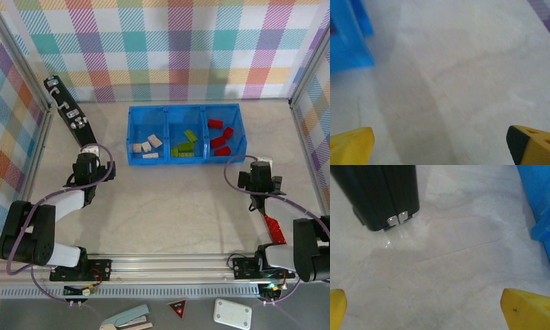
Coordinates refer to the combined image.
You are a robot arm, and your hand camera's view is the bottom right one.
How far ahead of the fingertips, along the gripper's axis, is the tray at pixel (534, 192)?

0.12 metres

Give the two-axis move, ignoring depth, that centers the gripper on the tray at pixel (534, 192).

right by 0.13 metres, up by 0.04 metres

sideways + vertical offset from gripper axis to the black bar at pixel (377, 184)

left by 0.04 metres, up by 0.06 metres

